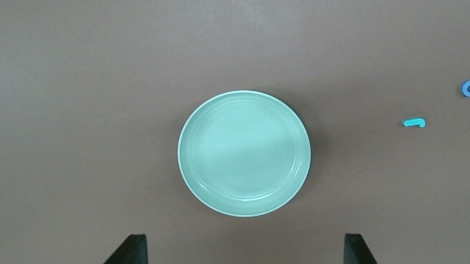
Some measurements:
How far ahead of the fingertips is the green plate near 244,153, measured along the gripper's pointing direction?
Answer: Still 14.0 in.
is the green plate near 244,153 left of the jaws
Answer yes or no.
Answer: Yes.
